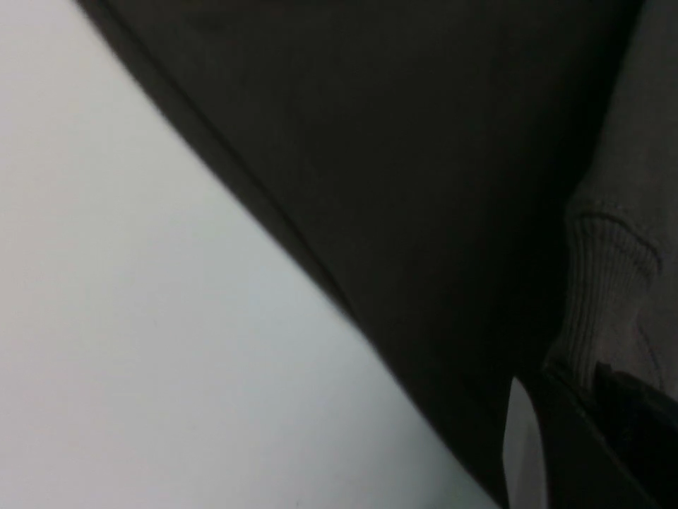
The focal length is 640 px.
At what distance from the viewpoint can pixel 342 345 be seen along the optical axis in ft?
0.876

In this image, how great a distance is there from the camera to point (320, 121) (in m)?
0.286

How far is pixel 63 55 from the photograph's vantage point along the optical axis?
286mm

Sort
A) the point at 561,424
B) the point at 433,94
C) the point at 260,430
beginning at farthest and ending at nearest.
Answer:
the point at 433,94
the point at 260,430
the point at 561,424

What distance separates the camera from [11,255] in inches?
10.56

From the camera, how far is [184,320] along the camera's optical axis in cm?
26.6

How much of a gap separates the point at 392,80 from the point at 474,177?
0.057 meters

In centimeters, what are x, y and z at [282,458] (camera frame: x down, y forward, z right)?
(8.2, 25.7, -2.3)

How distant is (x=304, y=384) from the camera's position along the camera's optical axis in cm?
26.3

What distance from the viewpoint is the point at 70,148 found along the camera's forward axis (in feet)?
0.911

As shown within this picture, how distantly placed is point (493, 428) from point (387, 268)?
0.079 m

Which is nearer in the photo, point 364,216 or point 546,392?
point 546,392

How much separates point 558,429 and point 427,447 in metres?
0.171

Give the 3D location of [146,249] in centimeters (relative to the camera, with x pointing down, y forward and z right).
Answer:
(-0.2, 27.1, -8.2)

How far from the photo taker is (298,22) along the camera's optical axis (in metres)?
0.292

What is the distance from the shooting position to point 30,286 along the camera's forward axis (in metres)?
0.266

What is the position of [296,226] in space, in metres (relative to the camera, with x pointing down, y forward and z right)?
(-0.012, 0.275, -0.018)

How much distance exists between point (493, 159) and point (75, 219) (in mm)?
184

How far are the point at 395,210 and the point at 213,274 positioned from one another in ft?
0.274

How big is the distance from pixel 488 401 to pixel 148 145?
0.182 metres

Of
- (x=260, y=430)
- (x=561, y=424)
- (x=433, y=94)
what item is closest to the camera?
(x=561, y=424)

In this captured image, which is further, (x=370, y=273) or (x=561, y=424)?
(x=370, y=273)

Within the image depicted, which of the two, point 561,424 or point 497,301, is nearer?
point 561,424
